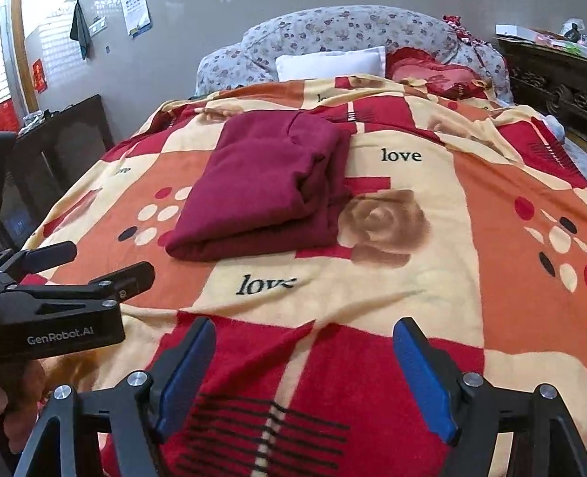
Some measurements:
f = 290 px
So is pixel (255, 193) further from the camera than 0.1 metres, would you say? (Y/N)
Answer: Y
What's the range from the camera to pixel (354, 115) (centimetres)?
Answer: Around 53.0 centimetres
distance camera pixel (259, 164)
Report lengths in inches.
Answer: Around 12.6 inches
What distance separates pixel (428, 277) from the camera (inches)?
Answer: Around 8.8 inches
